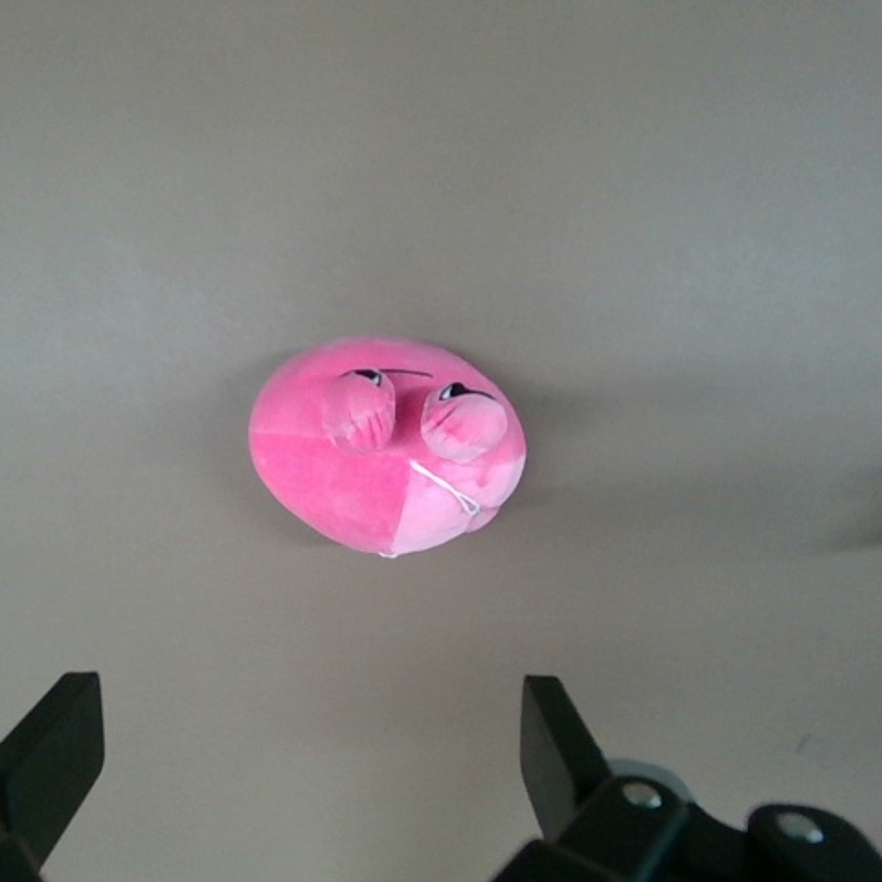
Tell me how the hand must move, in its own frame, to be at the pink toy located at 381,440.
Right by 0.9 in; up by 1.9 in; forward by 8.9 in

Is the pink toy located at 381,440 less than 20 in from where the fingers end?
Yes

